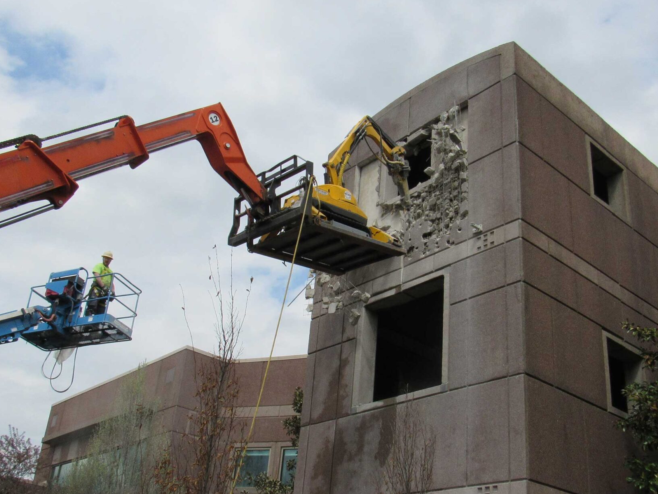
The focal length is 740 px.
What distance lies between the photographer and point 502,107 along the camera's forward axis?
1555 cm

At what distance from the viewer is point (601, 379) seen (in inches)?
562

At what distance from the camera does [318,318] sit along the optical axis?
17994 millimetres

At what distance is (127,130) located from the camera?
41.1 ft

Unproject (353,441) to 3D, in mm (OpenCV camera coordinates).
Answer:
(508, 4054, 15219)

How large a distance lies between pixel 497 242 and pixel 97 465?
23326 millimetres

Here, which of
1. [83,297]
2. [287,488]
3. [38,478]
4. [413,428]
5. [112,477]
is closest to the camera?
[413,428]

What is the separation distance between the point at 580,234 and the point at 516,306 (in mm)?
3295

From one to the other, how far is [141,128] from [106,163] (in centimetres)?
113

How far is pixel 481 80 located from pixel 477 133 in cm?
132

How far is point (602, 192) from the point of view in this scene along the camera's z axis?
18411 mm

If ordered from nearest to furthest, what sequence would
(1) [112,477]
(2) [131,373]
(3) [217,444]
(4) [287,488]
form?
(3) [217,444] < (4) [287,488] < (1) [112,477] < (2) [131,373]

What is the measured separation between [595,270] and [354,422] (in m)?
6.01

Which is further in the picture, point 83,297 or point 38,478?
point 38,478

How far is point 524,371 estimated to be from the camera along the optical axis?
12505 millimetres

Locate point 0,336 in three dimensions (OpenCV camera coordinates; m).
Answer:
(-6.58, 1.80, 14.77)

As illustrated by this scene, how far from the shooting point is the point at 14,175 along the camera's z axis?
10.8m

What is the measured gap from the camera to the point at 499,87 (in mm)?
15821

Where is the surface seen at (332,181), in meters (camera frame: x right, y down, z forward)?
(0.08, -1.35, 15.55)

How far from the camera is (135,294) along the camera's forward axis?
17017 millimetres

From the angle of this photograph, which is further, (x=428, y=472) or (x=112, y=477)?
(x=112, y=477)

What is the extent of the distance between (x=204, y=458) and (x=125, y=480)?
21.4m

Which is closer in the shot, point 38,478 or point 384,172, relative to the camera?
point 384,172
